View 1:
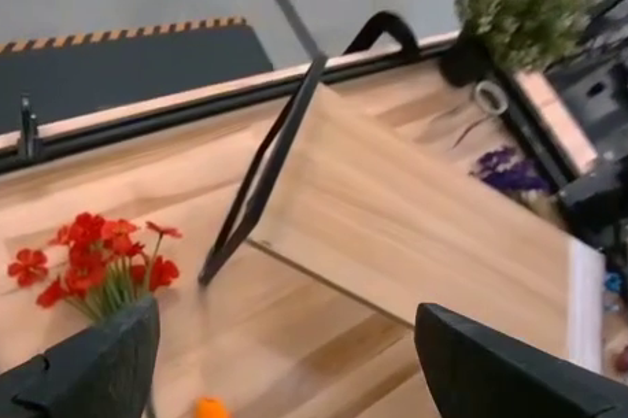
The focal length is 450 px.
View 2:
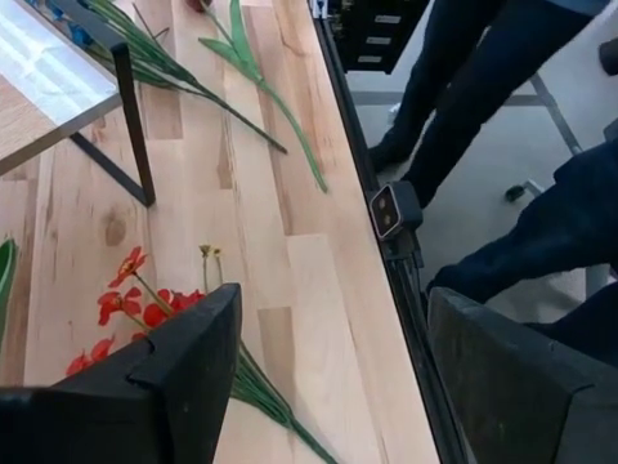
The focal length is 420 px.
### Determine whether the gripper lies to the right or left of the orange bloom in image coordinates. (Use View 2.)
right

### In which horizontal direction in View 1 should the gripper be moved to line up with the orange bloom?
left

